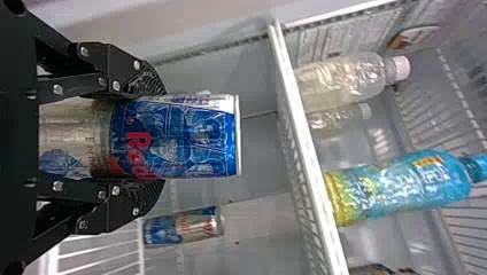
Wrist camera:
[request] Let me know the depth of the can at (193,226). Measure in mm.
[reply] 408
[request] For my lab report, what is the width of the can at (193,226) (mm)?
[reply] 47
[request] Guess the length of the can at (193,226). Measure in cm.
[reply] 13.5
